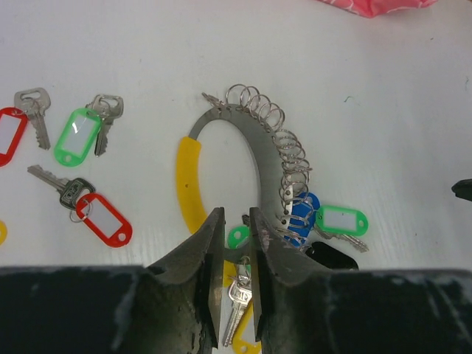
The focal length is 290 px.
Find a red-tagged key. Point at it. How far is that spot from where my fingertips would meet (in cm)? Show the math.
Where the fingertips would meet: at (235, 213), depth ≈ 14.9 cm
Red-tagged key: at (104, 219), depth ≈ 21.6 cm
Ahead = object depth − fingertip depth = 21.6 − 14.9 = 6.7 cm
Right of the fingertips ≈ -10.0 cm
Down from the fingertips ≈ 1.3 cm
Straight-line distance = √(ahead² + right² + down²) = √(6.7² + (-10.0)² + 1.3²) = 12.1 cm
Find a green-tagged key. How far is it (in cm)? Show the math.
Pixel: (76, 140)
Edges: (64, 164), (91, 109)
Size in pixels = √((91 − 64)² + (164 − 109)²) = 61 px
Actual size ≈ 4.8 cm
Distance = focal length × actual size ÷ size in pixels = 290 × 4.8 ÷ 61 = 22.8 cm
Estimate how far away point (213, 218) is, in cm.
12.5
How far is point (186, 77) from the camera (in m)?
0.250
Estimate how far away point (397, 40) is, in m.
0.290
